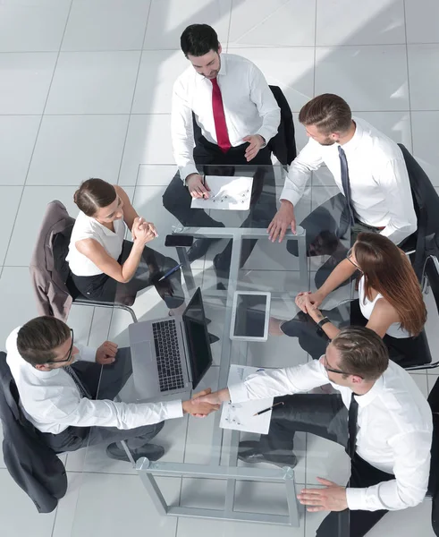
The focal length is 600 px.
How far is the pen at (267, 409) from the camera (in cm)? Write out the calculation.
Edge pixels: (253, 416), (283, 401)
True span across the view: about 12.9 cm
Apparent span = sqrt((283 - 253)^2 + (416 - 401)^2) = 34 px
Distance from the camera = focal length * true span / apparent span = 600 * 12.9 / 34 = 227.6 cm
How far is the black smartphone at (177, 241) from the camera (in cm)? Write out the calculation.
Edge pixels: (165, 240), (193, 241)
True span across the view: about 13.9 cm
Apparent span = sqrt((193 - 165)^2 + (241 - 240)^2) = 28 px
Distance from the camera = focal length * true span / apparent span = 600 * 13.9 / 28 = 297.9 cm
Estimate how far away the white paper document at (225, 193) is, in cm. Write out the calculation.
Edge pixels: (192, 198), (250, 200)
True span across the view: about 30.0 cm
Apparent span = sqrt((250 - 192)^2 + (200 - 198)^2) = 58 px
Distance from the camera = focal length * true span / apparent span = 600 * 30.0 / 58 = 310.3 cm
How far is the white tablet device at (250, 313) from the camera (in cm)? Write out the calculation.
Edge pixels: (250, 291), (250, 341)
True span across the view: about 22.4 cm
Apparent span = 341 - 291 = 50 px
Distance from the camera = focal length * true span / apparent span = 600 * 22.4 / 50 = 268.8 cm
